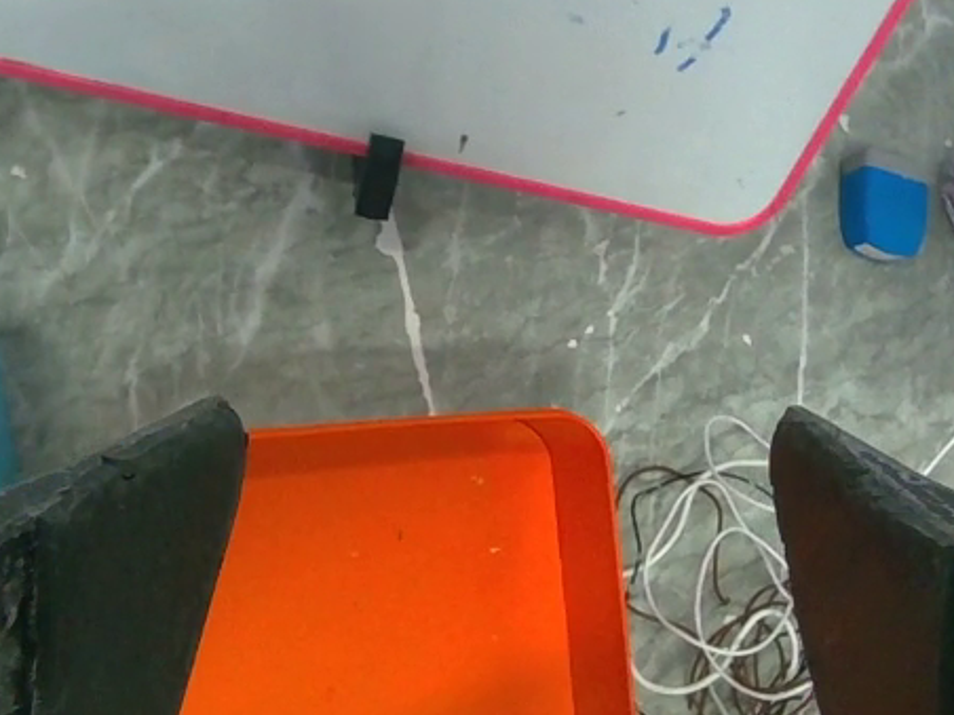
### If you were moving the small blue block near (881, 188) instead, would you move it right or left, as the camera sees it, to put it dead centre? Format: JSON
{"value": "left"}

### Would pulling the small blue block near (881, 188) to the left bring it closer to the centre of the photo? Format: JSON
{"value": "yes"}

